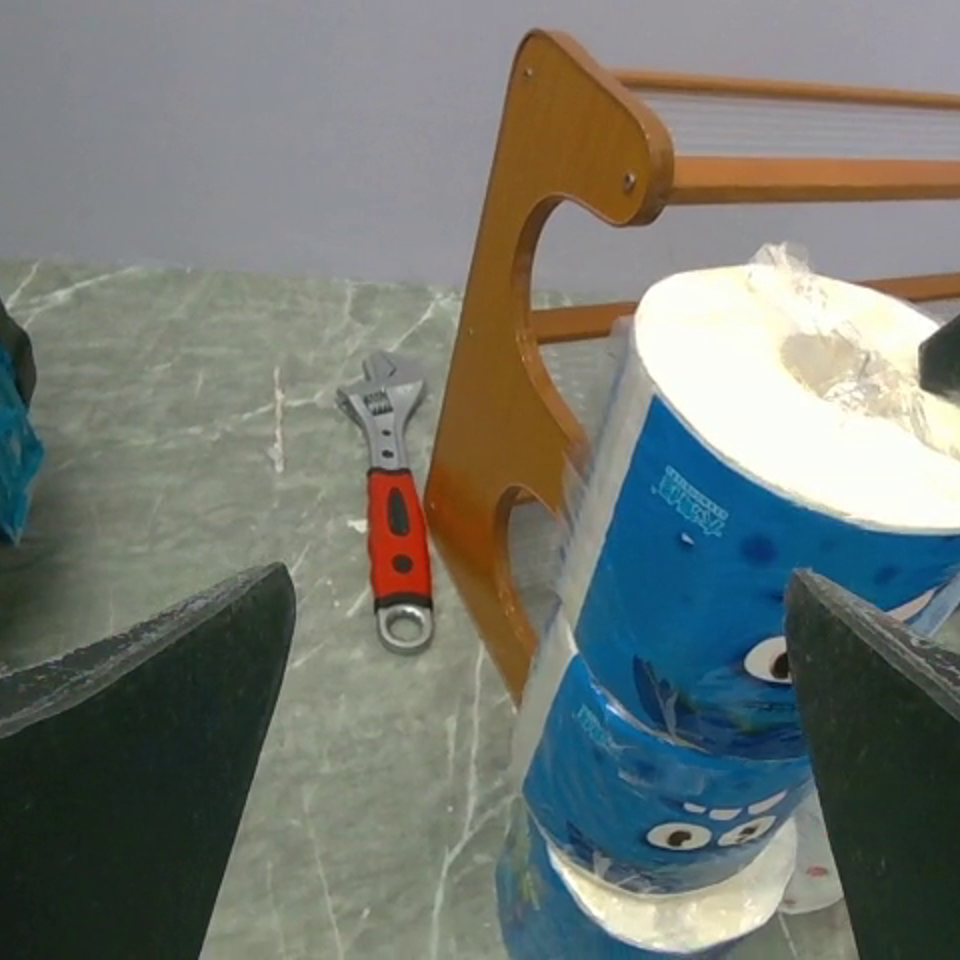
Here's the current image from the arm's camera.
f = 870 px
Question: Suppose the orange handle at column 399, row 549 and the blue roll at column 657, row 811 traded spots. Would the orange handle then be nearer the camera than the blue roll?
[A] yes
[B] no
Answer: [A] yes

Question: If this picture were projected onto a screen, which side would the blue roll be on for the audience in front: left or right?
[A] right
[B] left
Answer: [A] right

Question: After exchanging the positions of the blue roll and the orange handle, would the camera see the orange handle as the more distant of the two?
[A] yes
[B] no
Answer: [B] no

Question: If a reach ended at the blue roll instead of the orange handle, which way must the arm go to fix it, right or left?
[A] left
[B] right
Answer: [A] left

